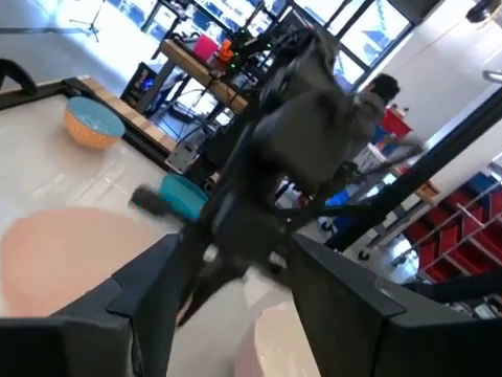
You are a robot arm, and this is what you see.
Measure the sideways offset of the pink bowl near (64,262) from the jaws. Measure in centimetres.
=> 19.2 cm to the left
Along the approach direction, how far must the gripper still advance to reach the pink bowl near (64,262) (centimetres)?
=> about 28.6 cm
